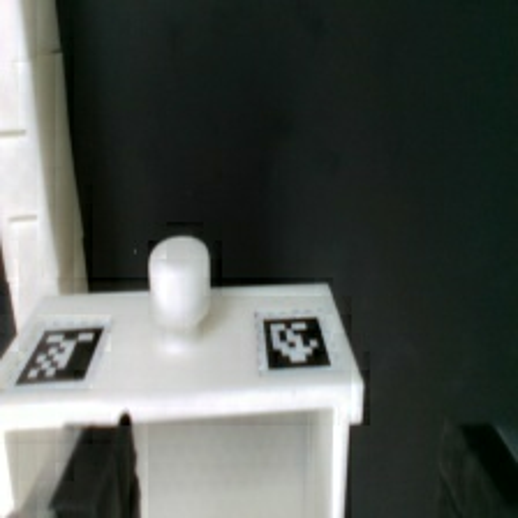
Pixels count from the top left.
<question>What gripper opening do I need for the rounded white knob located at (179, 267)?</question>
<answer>About 1.8 centimeters, judging by the image.</answer>
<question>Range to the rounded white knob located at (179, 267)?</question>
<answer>Roughly 11.1 centimeters.</answer>
